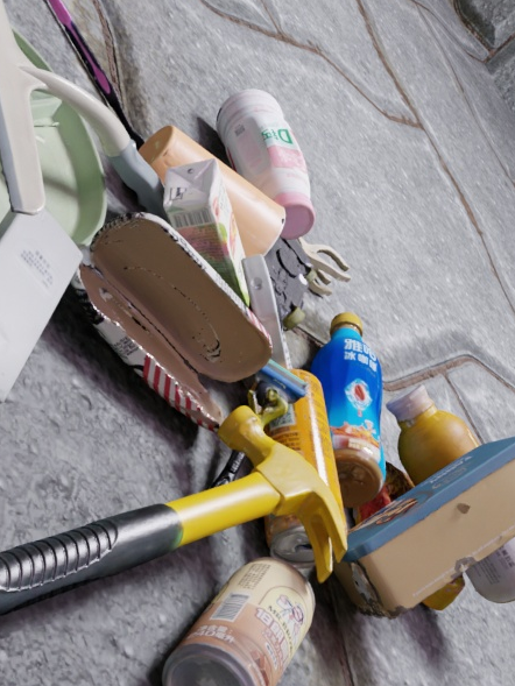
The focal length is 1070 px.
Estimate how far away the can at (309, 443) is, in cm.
79.7
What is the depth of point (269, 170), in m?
0.971
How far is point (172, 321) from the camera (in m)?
0.698
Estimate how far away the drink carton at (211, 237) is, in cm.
83.0
